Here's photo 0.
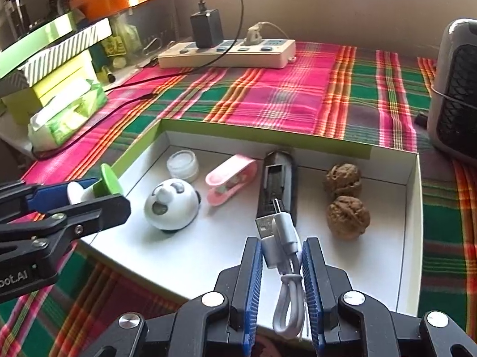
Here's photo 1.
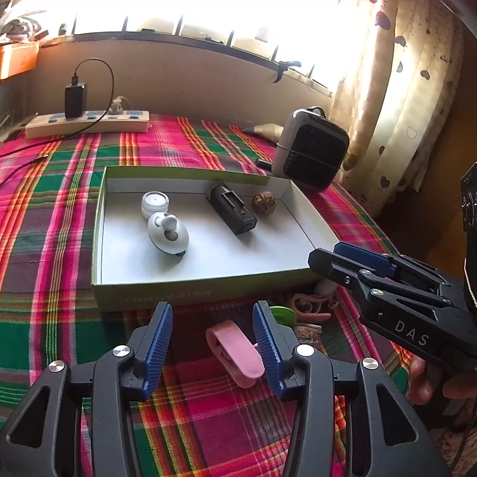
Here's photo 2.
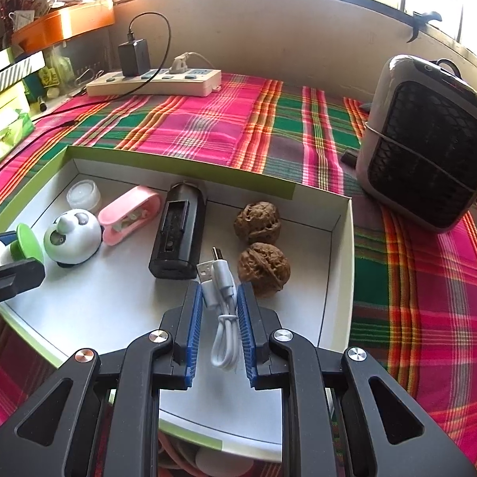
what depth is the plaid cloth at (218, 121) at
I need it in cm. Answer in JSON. {"result_cm": 26.7}
